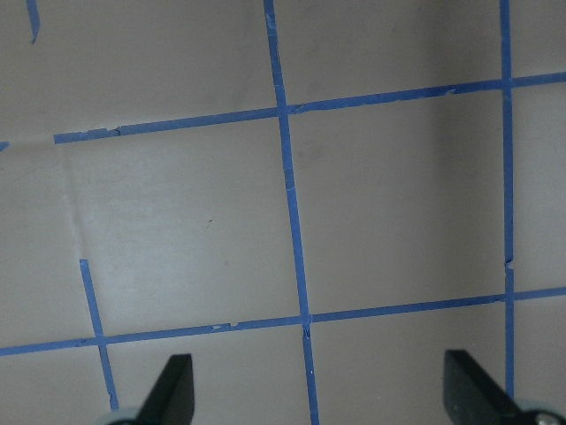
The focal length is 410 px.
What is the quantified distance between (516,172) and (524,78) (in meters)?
0.10

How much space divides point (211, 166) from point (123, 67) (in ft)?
0.45

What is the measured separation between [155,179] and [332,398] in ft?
1.11

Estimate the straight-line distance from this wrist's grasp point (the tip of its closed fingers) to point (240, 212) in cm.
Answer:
31.4

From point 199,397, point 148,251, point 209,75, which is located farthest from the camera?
point 199,397

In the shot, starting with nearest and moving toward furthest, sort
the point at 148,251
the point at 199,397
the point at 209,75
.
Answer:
1. the point at 209,75
2. the point at 148,251
3. the point at 199,397

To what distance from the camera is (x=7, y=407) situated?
0.51 metres

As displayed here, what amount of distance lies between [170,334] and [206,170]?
202 mm

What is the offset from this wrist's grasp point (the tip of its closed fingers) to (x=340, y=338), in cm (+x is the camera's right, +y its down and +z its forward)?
(5.4, 9.3, 33.1)

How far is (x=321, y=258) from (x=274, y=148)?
13.6 cm

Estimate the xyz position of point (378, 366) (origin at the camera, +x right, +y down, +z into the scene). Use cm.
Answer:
(11.3, 18.6, 49.8)

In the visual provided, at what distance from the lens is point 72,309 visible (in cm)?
48.6

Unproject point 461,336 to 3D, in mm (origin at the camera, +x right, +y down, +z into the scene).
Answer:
(210, 147, 490)

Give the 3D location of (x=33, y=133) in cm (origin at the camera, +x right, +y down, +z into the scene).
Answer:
(-27.4, -8.6, 44.7)

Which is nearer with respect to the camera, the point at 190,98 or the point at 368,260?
the point at 190,98

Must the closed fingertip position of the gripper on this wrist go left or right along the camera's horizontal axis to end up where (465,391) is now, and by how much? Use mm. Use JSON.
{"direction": "right", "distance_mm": 44}

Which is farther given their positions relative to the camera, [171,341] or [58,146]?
[171,341]

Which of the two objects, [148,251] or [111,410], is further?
[111,410]

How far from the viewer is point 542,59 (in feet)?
1.40

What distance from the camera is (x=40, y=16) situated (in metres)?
0.42

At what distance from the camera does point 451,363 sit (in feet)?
0.45

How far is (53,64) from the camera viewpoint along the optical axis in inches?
17.03

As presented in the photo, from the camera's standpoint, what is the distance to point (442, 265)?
18.61 inches

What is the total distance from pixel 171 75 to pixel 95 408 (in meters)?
0.41

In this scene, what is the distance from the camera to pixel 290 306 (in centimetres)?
48.4

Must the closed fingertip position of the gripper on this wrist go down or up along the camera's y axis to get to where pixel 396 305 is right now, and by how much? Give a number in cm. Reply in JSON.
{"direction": "down", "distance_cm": 5.2}

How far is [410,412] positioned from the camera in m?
0.51
